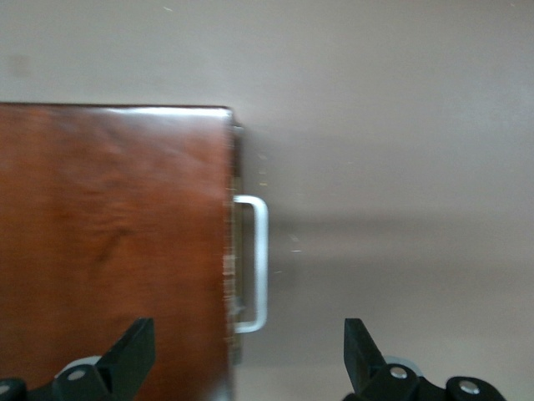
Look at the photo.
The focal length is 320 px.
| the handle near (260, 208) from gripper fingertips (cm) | 25.7 |
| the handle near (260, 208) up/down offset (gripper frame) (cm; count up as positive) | 3.5 |
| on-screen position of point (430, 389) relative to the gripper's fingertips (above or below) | below |
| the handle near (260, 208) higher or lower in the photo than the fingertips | higher |
